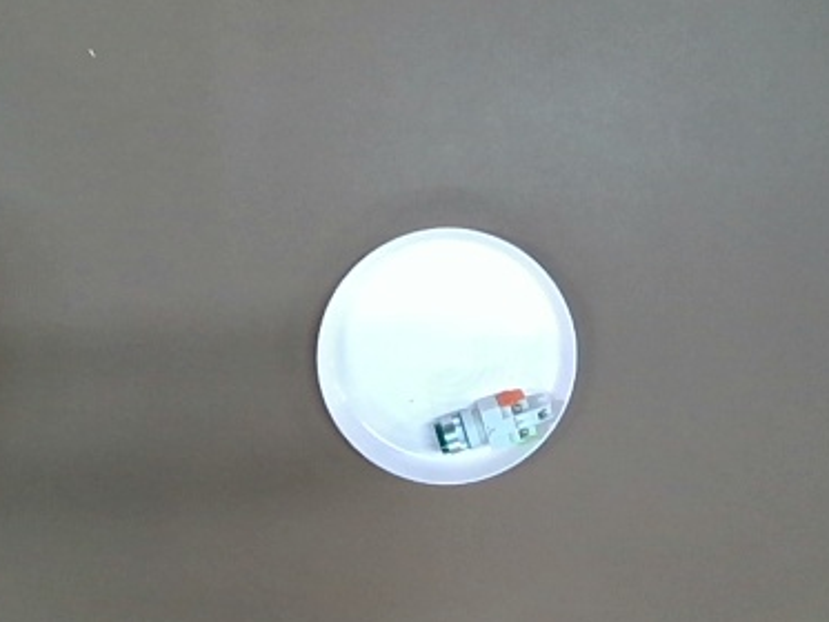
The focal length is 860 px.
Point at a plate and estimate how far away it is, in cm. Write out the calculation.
Position in the image: (447, 318)
Endpoints: (318, 356), (576, 356)
Span in pixels = 576 - 318 = 258 px
Real span: about 18.6 cm
Depth = focal length * real span / span in pixels = 860 * 18.6 / 258 = 62.0 cm
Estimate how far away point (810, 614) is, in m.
0.682
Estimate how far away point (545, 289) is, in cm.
62.0
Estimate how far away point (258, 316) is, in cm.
62.3
